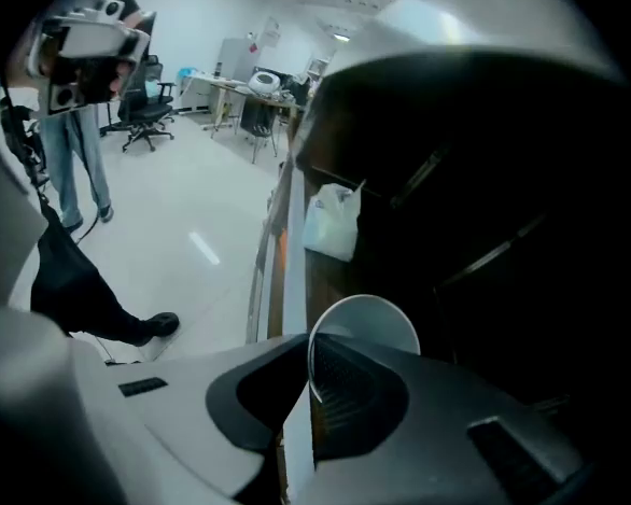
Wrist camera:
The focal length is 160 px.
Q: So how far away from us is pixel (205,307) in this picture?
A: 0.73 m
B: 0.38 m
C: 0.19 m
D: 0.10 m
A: A
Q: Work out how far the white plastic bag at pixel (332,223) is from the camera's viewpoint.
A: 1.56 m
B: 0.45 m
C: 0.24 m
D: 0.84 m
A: C
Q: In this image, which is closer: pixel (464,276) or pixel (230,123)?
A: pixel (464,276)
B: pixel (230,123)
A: A
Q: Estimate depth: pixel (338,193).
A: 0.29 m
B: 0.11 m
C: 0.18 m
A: A
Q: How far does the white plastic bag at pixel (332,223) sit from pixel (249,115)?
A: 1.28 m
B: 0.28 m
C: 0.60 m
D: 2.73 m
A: D
